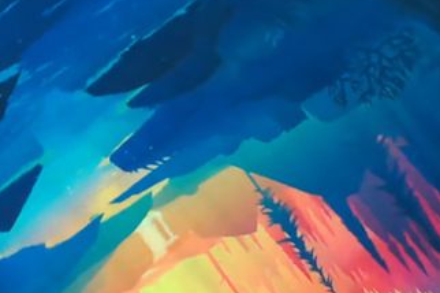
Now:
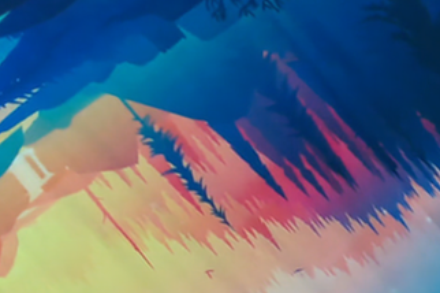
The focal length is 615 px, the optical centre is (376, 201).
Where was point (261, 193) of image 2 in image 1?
[366, 266]
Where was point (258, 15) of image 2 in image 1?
[375, 103]
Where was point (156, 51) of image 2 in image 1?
[280, 129]
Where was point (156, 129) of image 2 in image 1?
[275, 200]
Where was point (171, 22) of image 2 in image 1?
[296, 104]
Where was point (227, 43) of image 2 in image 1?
[345, 126]
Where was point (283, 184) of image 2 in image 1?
[387, 258]
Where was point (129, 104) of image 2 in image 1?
[252, 176]
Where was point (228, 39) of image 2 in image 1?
[346, 122]
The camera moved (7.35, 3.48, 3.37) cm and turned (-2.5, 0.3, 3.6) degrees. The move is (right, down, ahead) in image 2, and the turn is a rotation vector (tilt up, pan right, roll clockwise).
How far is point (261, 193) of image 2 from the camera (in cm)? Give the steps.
Same point in image 1: (366, 266)
Lens distortion: small
With the camera's turn undone = (366, 266) rotated by (2.5, -0.3, -3.6) degrees = (366, 240)
Disparity in x = 366 − 261 = 105 px
Pixels from centre = 366 − 376 = -10 px
Depth = (focal length × move right − pixels from centre × move ahead) ÷ disparity = (615 × 7.35 − (-10) × 3.37) ÷ 105 = (4520.25 − (-33.7)) ÷ 105 = 4553.95 ÷ 105 = 43.4 cm
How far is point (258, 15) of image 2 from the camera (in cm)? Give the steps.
Same point in image 1: (375, 103)
Lens distortion: small
With the camera's turn undone = (375, 103) rotated by (2.5, -0.3, -3.6) degrees = (365, 76)
Disparity in x = 365 − 258 = 107 px
Pixels from centre = 365 − 376 = -11 px
Depth = (focal length × move right − pixels from centre × move ahead) ÷ disparity = (615 × 7.35 − (-11) × 3.37) ÷ 107 = (4520.25 − (-37.07)) ÷ 107 = 4557.32 ÷ 107 = 42.6 cm
